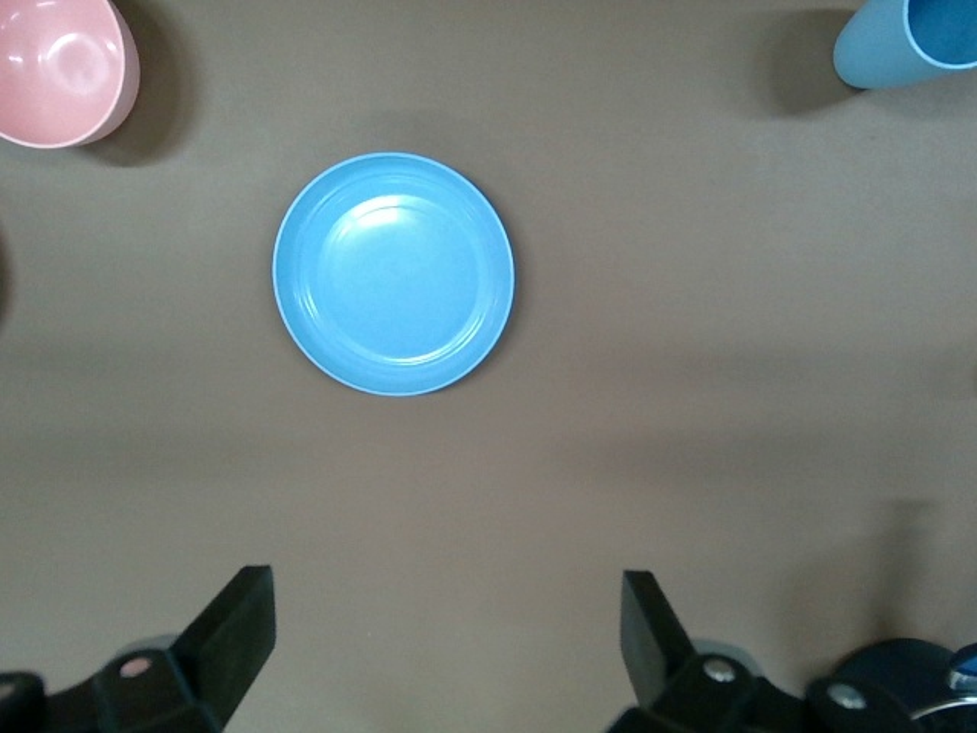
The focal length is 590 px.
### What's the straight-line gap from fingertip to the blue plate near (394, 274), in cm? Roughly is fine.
37 centimeters in a straight line.

